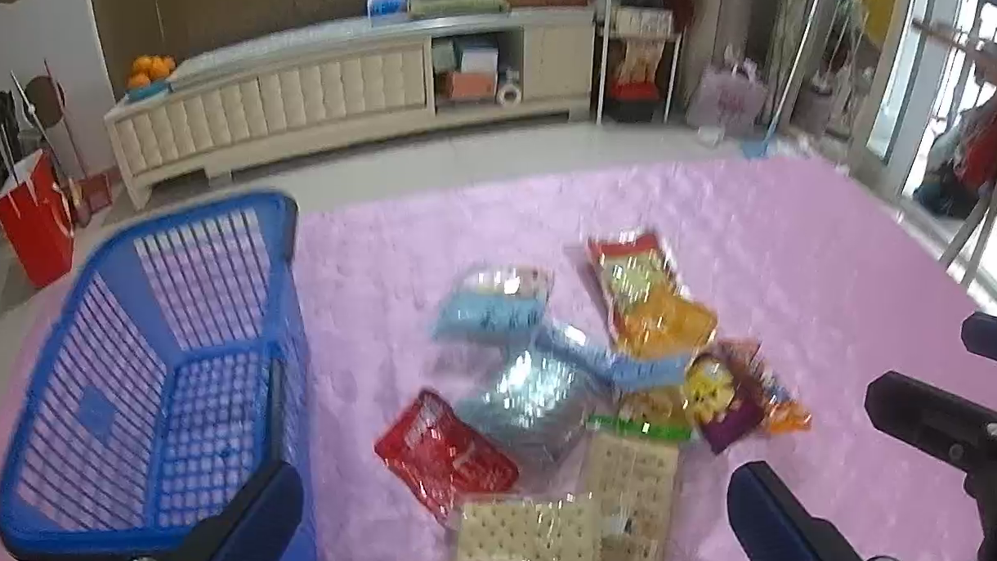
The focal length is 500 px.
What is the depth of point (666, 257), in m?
0.45
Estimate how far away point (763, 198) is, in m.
0.57
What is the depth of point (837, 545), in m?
0.07
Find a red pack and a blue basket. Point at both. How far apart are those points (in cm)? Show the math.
Red pack: at (429, 446), depth ≈ 32.0 cm
Blue basket: at (143, 424), depth ≈ 31.0 cm
Offset across the image ≈ 23.7 cm
Depth offset = 32.0 - 31.0 = 1.0 cm
Total distance = √(offset across the image² + depth offset²) = √(23.7² + 1.0²) = 23.7 cm
